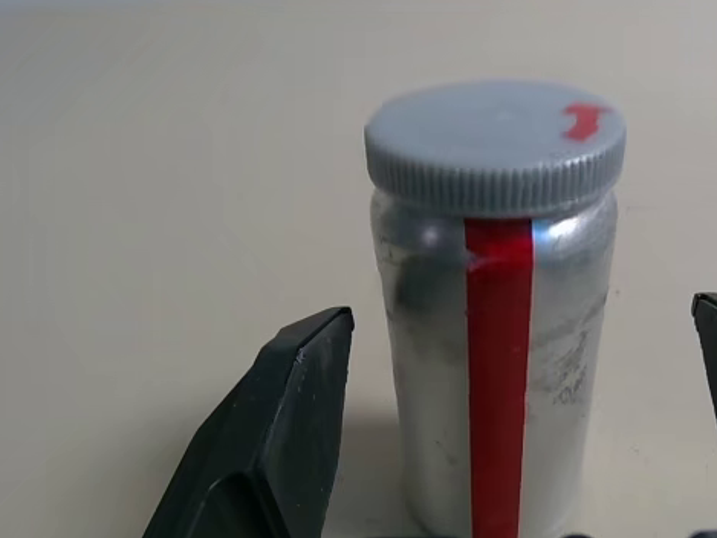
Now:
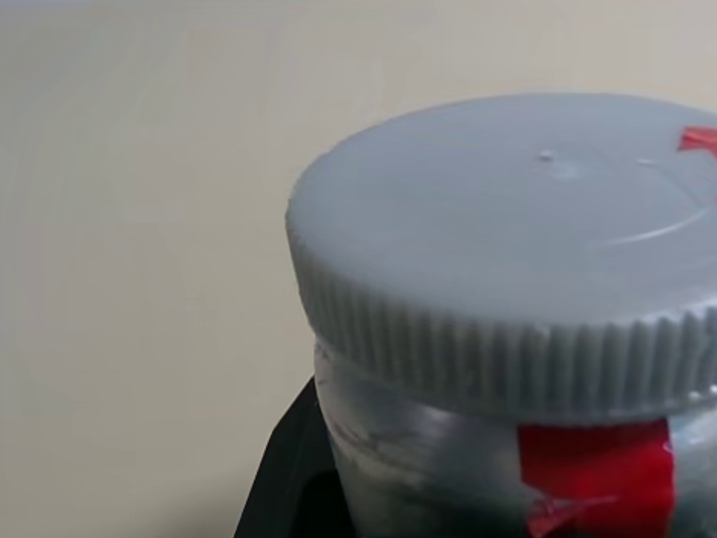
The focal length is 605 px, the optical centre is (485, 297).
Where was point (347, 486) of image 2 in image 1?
on the gripper
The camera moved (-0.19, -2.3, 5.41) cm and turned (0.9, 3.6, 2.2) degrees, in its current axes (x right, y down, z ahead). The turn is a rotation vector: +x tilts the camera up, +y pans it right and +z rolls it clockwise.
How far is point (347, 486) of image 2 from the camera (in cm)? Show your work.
Match in image 1: it moves with the camera, so can't triangulate
Depth by eye ≈ 7.6 cm
